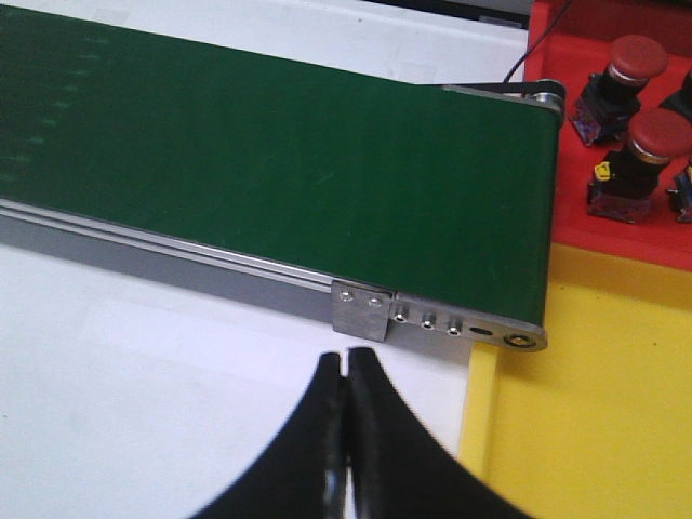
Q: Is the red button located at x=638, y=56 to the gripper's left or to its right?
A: right
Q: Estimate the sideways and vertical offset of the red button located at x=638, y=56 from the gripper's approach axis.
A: 19.1 centimeters right, 6.4 centimeters up
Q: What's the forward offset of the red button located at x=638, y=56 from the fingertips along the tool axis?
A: approximately 28.1 centimeters
